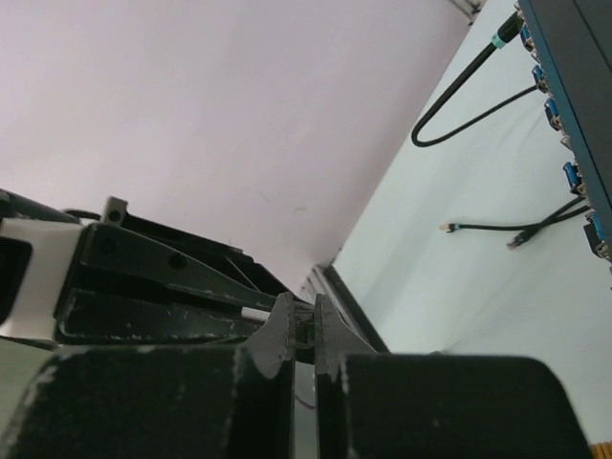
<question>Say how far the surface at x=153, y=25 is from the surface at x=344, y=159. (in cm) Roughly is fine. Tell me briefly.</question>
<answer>Just about 49 cm.</answer>
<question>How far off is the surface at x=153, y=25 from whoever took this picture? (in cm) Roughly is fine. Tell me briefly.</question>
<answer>72 cm.</answer>
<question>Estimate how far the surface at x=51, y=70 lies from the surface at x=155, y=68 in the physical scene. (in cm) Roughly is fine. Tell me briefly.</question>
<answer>19 cm or so.</answer>
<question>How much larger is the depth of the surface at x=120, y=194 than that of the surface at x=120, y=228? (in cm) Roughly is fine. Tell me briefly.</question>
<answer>Looks like 64 cm.</answer>
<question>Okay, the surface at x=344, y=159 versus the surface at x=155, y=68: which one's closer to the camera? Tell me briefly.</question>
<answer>It looks like the surface at x=155, y=68 is nearer.</answer>
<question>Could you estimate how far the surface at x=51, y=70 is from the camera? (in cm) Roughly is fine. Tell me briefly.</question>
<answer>71 cm from the camera.</answer>
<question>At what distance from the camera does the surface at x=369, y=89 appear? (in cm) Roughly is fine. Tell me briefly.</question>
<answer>Its depth is about 86 cm.</answer>
